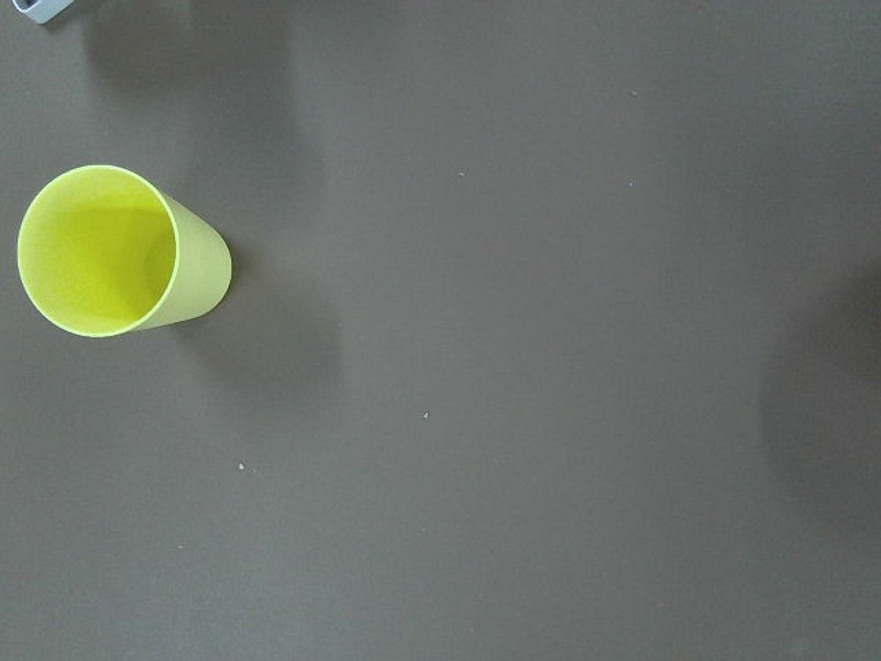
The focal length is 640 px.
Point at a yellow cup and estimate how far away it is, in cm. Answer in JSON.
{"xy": [116, 252], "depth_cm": 33.6}
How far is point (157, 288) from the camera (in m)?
0.36
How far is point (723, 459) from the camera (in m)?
0.34
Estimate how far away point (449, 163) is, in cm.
34.8
